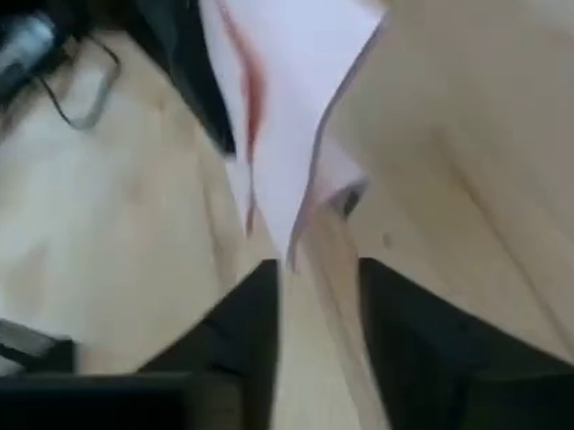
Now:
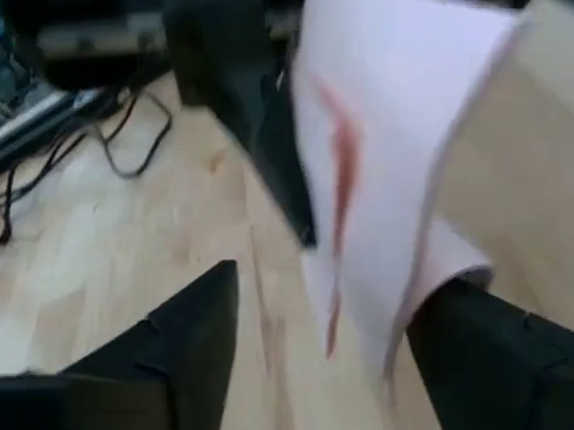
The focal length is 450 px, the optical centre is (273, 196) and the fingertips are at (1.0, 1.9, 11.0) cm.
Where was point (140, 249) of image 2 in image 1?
[97, 197]
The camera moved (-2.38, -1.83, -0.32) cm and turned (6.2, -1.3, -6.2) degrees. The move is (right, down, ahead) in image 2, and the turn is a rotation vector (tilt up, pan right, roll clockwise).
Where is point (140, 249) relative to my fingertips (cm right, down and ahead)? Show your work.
In image 1: (97, 197)
Lens distortion: small
With the camera's turn undone = (97, 197) rotated by (-6.2, 1.3, 6.2) degrees = (106, 227)
Disparity in x = 106 - 140 = -34 px
Pixels from centre = 106 - 273 = -167 px
Depth = (focal length * move right - pixels from centre * move ahead) / disparity = (450 * (-2.38) - (-167) * (-0.32)) / (-34) = (-1071 - 53.44) / (-34) = -1124.44 / (-34) = 33.1 cm
Right of the camera = (x - centre x) * depth / focal length = (140 - 273) * 33.1 / 450 = -9.8 cm
Down from the camera = (y - centre y) * depth / focal length = (249 - 196) * 33.1 / 450 = 3.9 cm
Offset = (right, down, depth) - fingertips = (-9.8, 3.9, 33.1) - (1.0, 1.9, 11.0) = (-10.8, 2.0, 22.1) cm
Between the fingers? no
